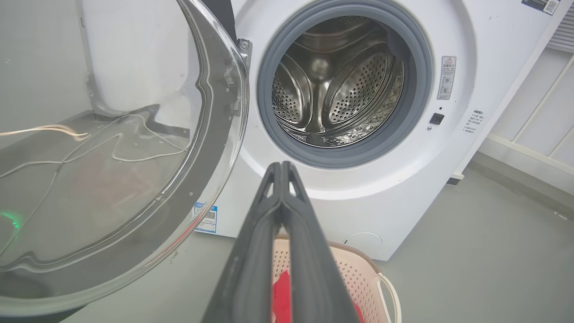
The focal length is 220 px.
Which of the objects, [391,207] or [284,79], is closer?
[391,207]

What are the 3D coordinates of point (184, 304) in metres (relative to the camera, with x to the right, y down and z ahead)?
(-0.237, 0.354, 0.513)

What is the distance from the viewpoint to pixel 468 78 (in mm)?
404

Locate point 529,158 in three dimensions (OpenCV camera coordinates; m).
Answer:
(1.782, 0.020, 1.507)

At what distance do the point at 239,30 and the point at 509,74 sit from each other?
1.639ft

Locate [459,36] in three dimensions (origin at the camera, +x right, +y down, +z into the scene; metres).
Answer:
(0.308, -0.209, 0.372)

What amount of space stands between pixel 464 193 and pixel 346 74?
997 mm

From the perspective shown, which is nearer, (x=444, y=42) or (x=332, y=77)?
(x=444, y=42)

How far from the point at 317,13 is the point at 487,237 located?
1.142m

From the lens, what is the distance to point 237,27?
38.6 centimetres

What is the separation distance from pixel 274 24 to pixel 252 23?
3.8 centimetres

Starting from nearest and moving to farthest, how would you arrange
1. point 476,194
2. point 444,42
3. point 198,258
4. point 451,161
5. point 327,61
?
point 444,42, point 451,161, point 198,258, point 327,61, point 476,194

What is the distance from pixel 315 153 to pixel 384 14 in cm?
29.9

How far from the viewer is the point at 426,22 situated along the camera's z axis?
367 mm

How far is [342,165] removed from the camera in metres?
0.525

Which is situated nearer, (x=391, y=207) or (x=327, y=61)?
(x=391, y=207)

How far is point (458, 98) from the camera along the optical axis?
1.411 ft

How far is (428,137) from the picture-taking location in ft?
1.571

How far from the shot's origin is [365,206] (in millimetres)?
564

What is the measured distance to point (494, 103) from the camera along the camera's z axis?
1.358 feet

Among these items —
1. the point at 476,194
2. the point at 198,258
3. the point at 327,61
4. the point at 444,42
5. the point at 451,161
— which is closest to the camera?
the point at 444,42

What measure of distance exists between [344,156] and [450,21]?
0.315 meters

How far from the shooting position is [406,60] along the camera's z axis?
417mm
